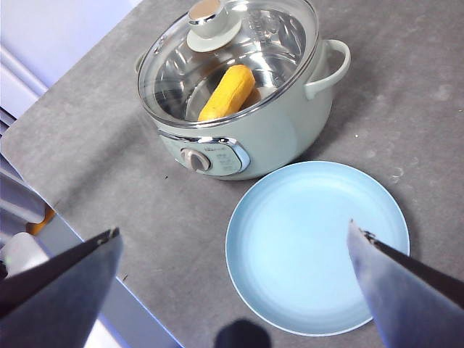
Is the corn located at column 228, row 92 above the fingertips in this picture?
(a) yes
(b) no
a
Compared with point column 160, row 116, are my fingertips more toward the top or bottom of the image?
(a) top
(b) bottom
b
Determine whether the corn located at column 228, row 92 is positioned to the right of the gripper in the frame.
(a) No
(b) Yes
a
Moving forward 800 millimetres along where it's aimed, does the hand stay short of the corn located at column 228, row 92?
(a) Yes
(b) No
b
